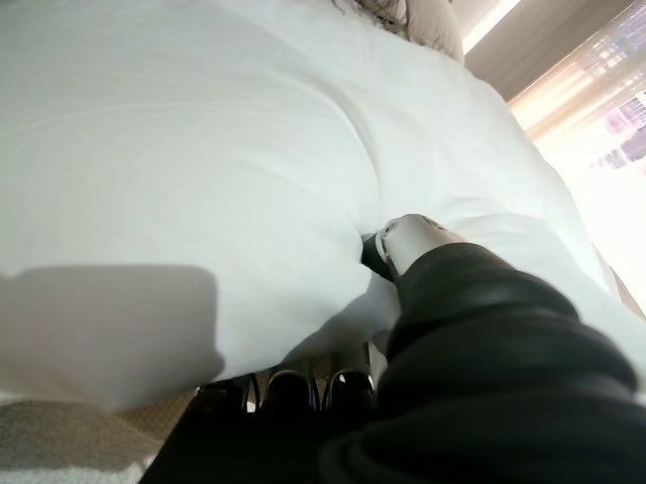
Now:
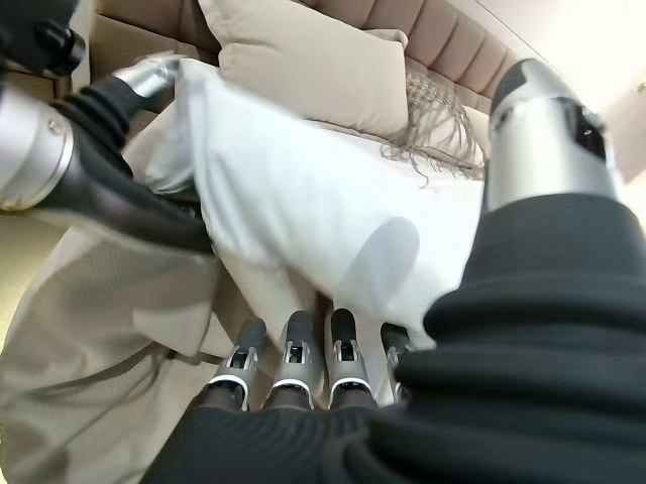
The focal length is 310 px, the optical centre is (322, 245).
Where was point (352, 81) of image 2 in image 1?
out of view
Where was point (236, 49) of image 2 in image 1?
out of view
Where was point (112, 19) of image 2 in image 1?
out of view
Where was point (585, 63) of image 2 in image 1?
out of view
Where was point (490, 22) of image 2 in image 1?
out of view
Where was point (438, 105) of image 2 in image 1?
out of view
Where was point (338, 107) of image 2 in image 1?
out of view
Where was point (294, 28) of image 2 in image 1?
out of view
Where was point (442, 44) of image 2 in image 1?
out of view
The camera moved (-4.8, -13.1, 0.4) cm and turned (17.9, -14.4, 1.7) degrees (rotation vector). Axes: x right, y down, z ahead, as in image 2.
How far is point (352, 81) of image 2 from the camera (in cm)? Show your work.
Match in image 1: out of view, so can't triangulate
Estimated depth ≈ 87.2 cm
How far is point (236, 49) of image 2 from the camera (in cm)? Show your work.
Match in image 1: out of view, so can't triangulate
Estimated depth ≈ 76.5 cm
